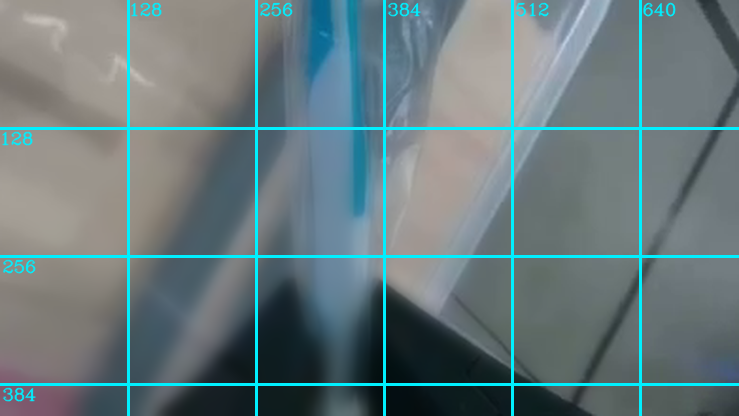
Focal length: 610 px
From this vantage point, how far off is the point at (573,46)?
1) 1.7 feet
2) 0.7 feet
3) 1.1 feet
2
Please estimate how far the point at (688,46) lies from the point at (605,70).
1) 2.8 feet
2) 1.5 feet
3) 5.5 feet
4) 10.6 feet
2
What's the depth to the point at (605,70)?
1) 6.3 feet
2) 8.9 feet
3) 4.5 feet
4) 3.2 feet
1
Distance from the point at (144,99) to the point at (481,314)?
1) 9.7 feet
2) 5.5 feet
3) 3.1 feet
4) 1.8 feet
2
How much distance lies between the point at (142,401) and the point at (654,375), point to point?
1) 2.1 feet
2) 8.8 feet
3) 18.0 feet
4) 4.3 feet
2
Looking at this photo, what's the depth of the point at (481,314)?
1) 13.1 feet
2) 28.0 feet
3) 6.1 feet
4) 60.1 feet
3
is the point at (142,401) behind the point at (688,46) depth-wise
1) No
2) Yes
1
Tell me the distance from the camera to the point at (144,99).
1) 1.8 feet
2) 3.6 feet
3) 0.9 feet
3
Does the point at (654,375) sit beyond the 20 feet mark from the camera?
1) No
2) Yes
1
